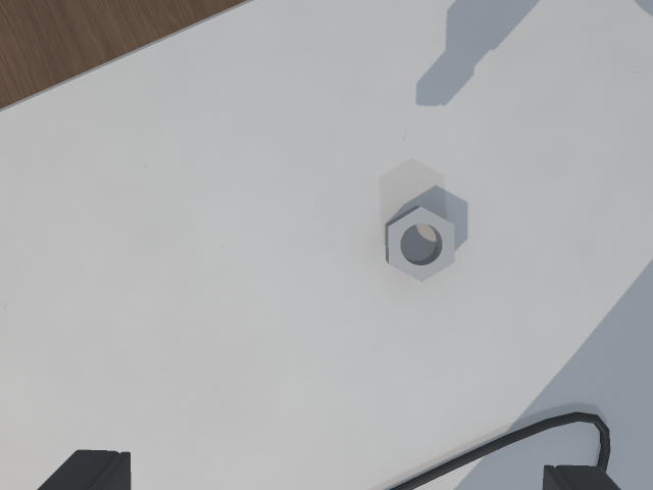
Seen from the camera, of the nut @ (435, 258) and pixel (94, 30) the further one is pixel (94, 30).
From the lens, pixel (522, 12) is about 28.5 cm away.
Straight-line distance, the nut @ (435, 258) to pixel (94, 30): 116.2 cm.
The distance between the camera and pixel (149, 224) comes out to 29.8 cm.
